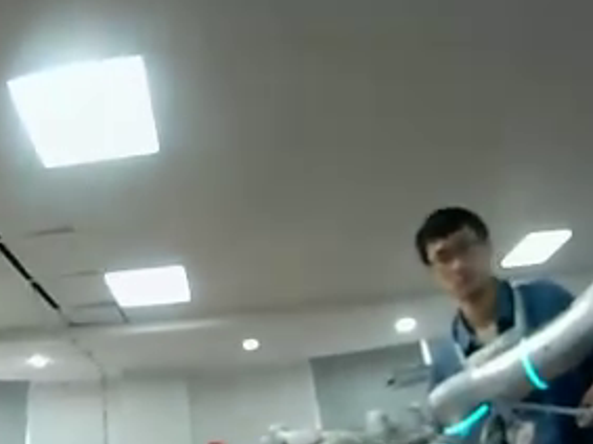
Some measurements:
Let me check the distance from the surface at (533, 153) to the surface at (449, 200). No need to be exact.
Close to 0.7 m.
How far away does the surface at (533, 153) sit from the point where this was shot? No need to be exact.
Approximately 2.8 m.
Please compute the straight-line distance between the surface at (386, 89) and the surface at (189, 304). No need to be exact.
It's about 2.6 m.
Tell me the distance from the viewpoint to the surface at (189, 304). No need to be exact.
About 3.7 m from the camera.
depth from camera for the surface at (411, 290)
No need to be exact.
4.5 m, roughly.
